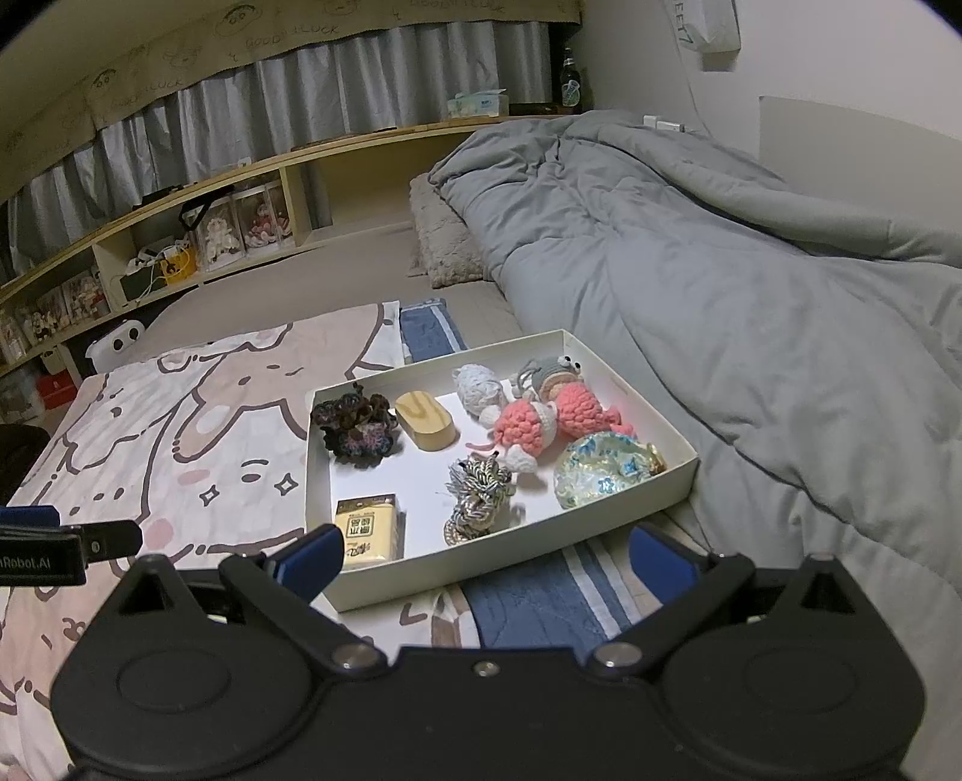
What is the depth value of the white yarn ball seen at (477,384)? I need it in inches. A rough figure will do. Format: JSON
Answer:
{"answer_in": 19}
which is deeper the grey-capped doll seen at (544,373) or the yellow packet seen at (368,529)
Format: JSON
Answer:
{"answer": "grey-capped doll"}
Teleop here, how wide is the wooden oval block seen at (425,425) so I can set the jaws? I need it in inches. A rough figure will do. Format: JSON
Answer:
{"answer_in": 2}
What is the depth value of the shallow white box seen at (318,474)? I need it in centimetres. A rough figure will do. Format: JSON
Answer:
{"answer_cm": 41}
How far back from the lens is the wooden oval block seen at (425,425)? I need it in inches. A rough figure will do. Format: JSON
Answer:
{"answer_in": 18}
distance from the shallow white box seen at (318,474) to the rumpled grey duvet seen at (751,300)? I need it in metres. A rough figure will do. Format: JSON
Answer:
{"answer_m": 0.45}
